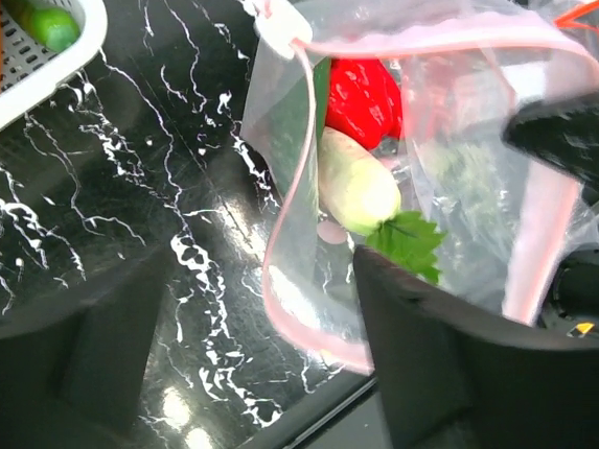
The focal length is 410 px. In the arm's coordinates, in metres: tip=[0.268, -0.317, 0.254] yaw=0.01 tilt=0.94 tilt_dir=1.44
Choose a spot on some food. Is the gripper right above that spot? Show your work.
Food: pixel (365, 98)
Spot straight below the gripper: (211, 237)
Error right in the image: about 0.128 m
Error up in the image: about 0.127 m
Image right, in the arm's axes = (cos(yaw), sin(yaw)) = (cos(0.01), sin(0.01)) = (1.000, 0.010)
Image up, in the arm's axes = (-sin(yaw), cos(yaw)) = (-0.010, 1.000)
Move = error right * image right + error up * image up = 0.128 * (1.000, 0.010) + 0.127 * (-0.010, 1.000) = (0.127, 0.128) m
Target = tip + move = (0.268, -0.317) + (0.127, 0.128) = (0.395, -0.189) m
Distance to move = sqrt(0.127^2 + 0.128^2) = 0.180 m
Lined up (within 0.02 m)? 0.180 >= 0.02, so no
